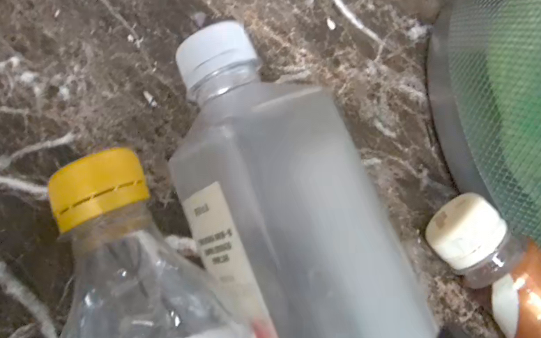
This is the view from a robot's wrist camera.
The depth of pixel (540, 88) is 23 cm.
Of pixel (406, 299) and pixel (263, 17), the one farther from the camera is pixel (263, 17).
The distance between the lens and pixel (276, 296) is 15 cm.
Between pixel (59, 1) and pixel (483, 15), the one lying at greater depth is pixel (483, 15).
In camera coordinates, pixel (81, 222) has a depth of 13 cm.
